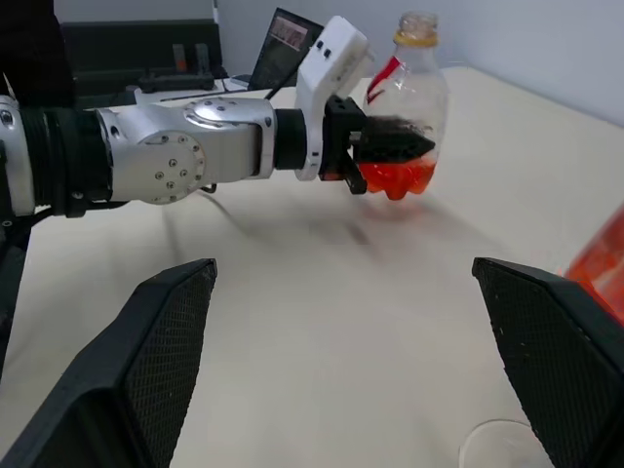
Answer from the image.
Point [549, 422] or the little red drink seen at [395, 179], which one's closer?
A: point [549, 422]
B: the little red drink seen at [395, 179]
=> A
distance from point [286, 251] to the little red drink seen at [395, 179]?
A: 11.9 cm
B: 6.1 cm
C: 3.1 cm
=> A
More than 40 cm between the camera and point [383, 436]?
A: Yes
B: No
=> B
Depth to point [573, 309], please.
A: 3.3 cm
B: 6.8 cm
=> B
